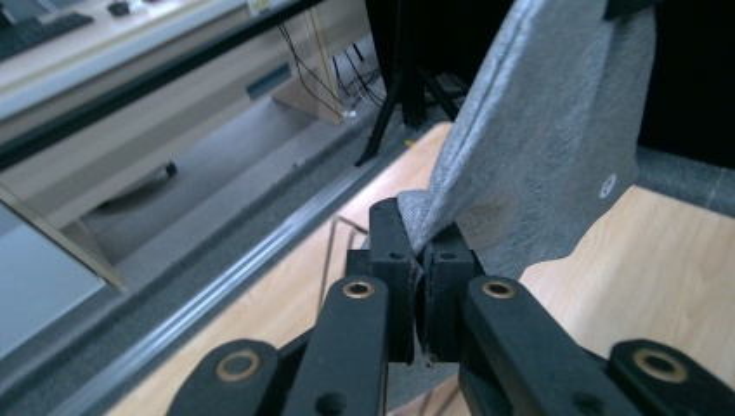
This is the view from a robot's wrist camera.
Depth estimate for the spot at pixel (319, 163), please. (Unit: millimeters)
Somewhere near 1676 millimeters.
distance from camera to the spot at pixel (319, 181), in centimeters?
Estimated at 159.9 centimeters.
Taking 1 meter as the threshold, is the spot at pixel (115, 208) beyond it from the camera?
yes
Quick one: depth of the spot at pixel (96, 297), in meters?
Maybe 1.318 meters.
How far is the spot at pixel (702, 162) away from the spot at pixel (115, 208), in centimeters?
Approximately 226.8 centimeters.
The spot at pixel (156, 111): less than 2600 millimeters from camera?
yes
